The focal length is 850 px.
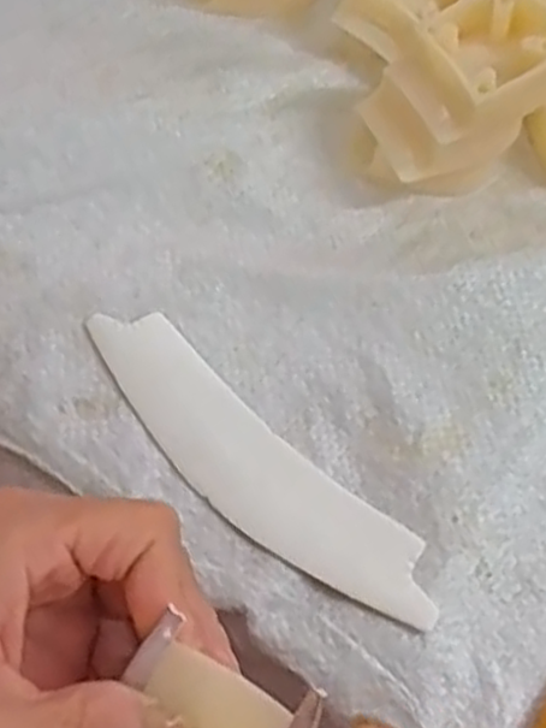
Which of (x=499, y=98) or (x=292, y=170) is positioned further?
(x=292, y=170)

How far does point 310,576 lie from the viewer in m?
0.291

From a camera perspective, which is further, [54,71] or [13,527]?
[54,71]

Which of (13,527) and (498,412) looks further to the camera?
(498,412)

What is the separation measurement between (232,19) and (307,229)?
0.119 m

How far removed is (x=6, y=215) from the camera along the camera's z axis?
335mm

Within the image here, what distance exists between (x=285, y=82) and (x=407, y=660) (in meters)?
0.241

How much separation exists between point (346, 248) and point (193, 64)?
111 mm

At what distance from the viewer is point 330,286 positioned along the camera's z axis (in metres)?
0.336

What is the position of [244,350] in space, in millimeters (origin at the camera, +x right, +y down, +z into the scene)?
(-11, -5, 324)

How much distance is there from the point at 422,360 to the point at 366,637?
101 mm

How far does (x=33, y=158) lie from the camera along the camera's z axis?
33.8cm

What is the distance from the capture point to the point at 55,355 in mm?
317

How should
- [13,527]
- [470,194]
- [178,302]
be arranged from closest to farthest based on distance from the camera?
1. [13,527]
2. [178,302]
3. [470,194]

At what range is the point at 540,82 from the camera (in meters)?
0.313

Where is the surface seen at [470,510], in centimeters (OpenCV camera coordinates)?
(6.8, 5.0, 30.0)

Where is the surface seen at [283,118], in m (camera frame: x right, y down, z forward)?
(0.005, -0.107, 0.363)

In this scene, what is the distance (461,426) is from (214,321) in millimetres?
100

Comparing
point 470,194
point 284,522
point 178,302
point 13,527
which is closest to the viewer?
point 13,527

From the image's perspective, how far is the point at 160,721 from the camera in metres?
0.199

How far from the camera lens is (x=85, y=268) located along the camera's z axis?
0.331 m

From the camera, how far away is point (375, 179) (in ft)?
1.173
